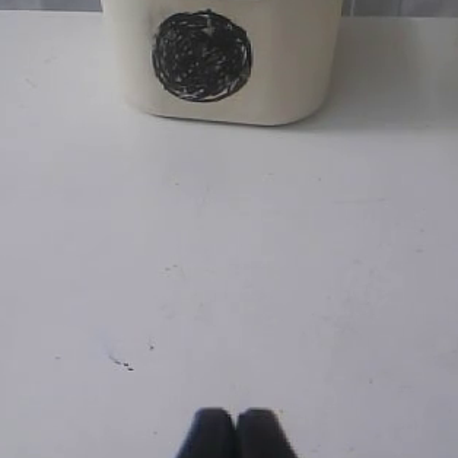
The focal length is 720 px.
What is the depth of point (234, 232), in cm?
41.1
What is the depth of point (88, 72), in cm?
57.4
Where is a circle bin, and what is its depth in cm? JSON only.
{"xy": [225, 38], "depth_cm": 45.3}
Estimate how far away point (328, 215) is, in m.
0.426
